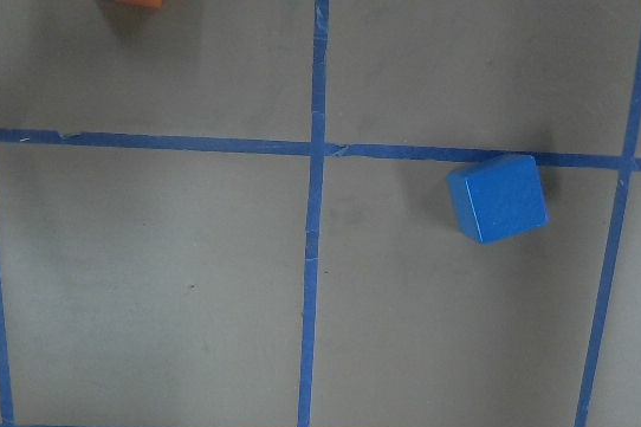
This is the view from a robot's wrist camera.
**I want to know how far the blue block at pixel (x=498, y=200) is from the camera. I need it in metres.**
Its depth is about 0.374 m.

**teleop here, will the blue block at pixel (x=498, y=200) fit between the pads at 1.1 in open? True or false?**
false

